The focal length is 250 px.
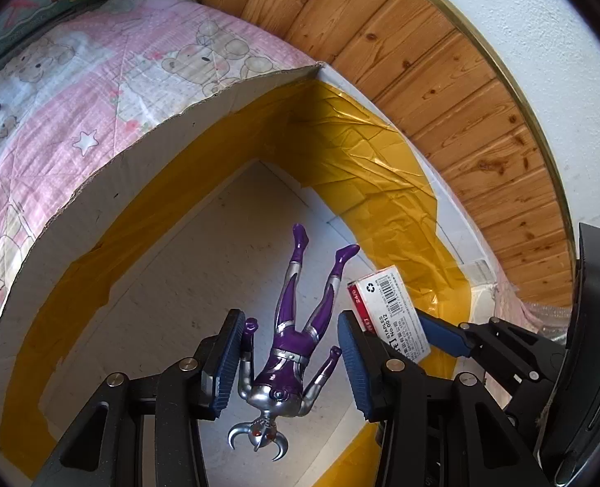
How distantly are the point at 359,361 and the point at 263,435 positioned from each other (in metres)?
0.057

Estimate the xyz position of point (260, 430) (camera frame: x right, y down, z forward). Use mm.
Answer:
(-17, 83, 89)

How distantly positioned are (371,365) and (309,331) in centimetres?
4.4

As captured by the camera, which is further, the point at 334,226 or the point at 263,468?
the point at 334,226

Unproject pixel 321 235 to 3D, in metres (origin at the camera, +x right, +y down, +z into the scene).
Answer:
(0.023, -0.009, 0.281)

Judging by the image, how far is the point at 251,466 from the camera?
165 millimetres

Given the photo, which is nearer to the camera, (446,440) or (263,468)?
(446,440)

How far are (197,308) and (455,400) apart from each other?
0.201 meters

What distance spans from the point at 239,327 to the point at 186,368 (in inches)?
1.35

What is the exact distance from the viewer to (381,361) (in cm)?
7.8

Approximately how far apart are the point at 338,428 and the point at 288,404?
0.179 meters

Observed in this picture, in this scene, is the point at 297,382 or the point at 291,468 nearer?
the point at 297,382

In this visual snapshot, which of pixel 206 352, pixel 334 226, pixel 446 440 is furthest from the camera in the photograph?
pixel 334 226

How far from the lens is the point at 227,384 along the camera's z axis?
7.6cm

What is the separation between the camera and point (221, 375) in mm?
71

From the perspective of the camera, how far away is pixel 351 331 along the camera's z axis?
0.321 feet

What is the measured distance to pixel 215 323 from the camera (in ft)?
0.670

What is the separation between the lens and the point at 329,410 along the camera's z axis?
0.216 metres

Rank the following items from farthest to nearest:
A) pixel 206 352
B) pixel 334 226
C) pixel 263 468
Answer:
pixel 334 226 → pixel 263 468 → pixel 206 352

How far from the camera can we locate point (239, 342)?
0.326ft

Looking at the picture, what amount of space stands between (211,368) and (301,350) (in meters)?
0.048

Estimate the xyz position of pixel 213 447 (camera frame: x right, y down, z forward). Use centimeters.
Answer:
(-7.4, 17.9, 16.0)

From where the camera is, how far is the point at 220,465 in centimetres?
15.5
